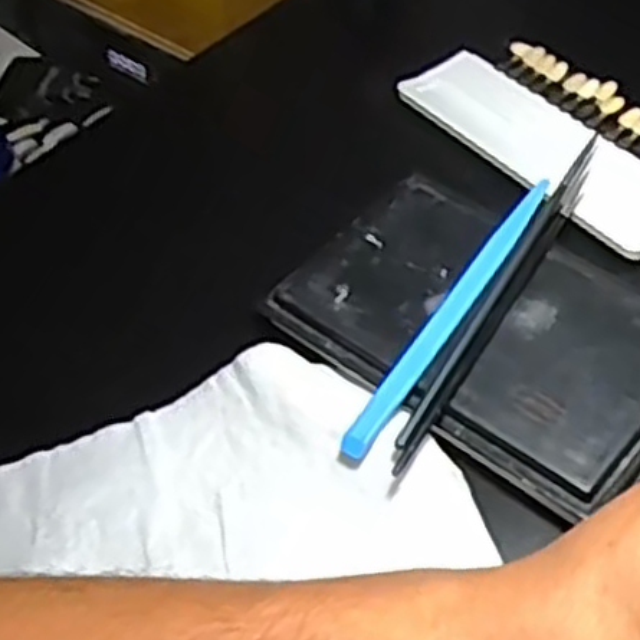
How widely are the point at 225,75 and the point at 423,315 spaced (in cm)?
24.8

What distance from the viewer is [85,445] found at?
37.9 centimetres

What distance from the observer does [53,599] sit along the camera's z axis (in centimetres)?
27.1

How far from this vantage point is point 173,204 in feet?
1.954

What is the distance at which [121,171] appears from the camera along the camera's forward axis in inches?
21.54

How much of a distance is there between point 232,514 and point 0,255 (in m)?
0.221

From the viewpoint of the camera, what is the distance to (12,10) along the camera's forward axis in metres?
0.895

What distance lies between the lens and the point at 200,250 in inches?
24.67

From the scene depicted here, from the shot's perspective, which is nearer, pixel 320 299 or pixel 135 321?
pixel 320 299

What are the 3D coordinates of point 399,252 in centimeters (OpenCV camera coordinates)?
(3.1, -2.6, 39.3)

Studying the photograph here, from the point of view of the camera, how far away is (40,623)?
10.36 inches

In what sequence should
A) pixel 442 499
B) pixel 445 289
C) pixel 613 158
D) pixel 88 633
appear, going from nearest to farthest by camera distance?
1. pixel 88 633
2. pixel 442 499
3. pixel 445 289
4. pixel 613 158

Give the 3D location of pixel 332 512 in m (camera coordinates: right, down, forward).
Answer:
(0.005, 0.065, 0.343)

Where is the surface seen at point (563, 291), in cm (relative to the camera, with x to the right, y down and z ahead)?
(9.1, -1.1, 36.8)

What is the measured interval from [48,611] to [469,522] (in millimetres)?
134

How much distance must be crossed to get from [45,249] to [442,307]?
248mm

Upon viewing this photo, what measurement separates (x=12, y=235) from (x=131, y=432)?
0.176 meters

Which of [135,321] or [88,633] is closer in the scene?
[88,633]

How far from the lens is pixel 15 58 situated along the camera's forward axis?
2.717ft

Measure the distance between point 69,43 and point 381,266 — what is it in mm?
504

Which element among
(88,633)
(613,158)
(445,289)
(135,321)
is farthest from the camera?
(135,321)

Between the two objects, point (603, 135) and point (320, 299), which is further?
point (603, 135)

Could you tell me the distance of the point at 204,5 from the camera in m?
0.699
